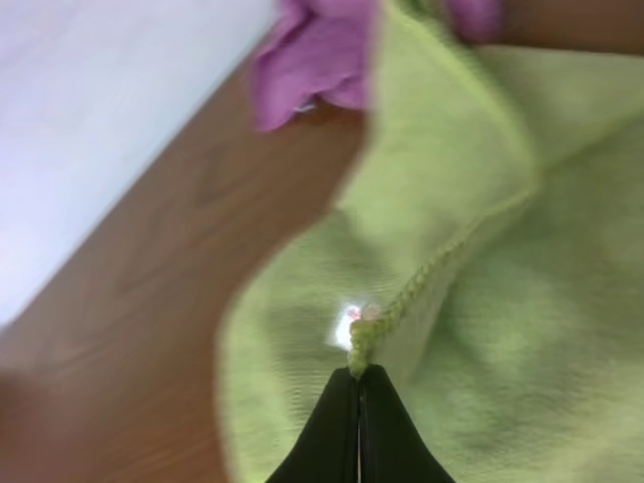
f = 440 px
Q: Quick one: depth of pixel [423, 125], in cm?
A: 17.8 cm
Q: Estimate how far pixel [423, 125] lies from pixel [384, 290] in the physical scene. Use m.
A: 0.072 m
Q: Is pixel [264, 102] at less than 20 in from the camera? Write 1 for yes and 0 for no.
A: 1
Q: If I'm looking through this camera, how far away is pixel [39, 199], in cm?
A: 45.3 cm
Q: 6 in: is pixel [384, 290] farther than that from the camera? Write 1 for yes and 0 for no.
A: 1
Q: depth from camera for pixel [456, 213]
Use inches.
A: 6.7 in
